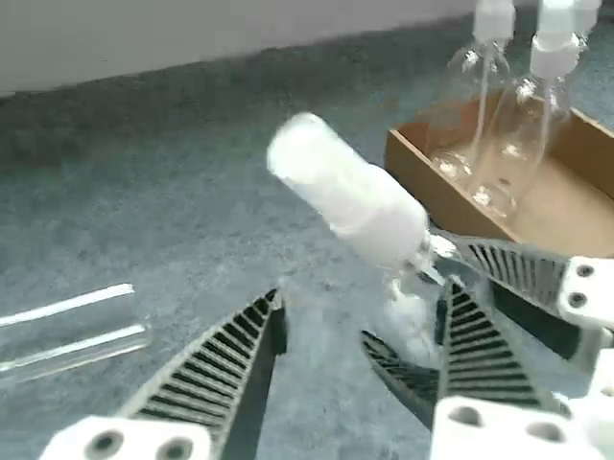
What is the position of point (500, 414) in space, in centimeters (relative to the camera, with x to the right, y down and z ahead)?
(3.2, 3.0, 7.1)

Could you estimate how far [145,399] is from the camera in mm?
87

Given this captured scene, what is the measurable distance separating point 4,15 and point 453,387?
22.44 inches

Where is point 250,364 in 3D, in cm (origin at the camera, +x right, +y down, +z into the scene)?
(-1.3, 3.1, 10.0)

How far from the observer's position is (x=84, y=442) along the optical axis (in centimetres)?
7.2

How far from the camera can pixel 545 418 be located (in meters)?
0.07

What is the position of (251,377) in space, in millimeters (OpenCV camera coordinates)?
(-13, 34, 99)

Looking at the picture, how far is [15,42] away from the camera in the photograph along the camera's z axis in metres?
0.47

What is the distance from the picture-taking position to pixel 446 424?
7.0 cm

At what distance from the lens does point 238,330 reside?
0.11 metres

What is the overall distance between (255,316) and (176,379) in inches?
1.24

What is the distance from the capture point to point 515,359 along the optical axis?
0.08 m

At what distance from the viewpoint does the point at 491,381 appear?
8.1cm

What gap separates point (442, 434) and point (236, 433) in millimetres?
39

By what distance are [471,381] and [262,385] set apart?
0.05m

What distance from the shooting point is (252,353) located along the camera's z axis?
10.4cm
